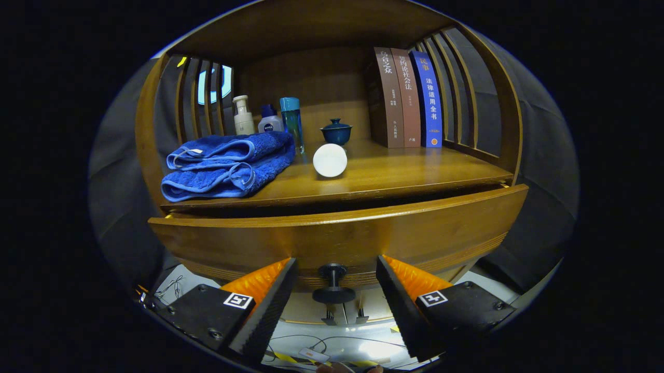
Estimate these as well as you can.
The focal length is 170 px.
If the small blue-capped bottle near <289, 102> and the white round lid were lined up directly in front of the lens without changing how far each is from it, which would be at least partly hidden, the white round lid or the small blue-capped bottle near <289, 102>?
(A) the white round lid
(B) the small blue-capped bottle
(B)
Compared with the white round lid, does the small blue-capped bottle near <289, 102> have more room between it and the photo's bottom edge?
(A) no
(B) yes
(B)
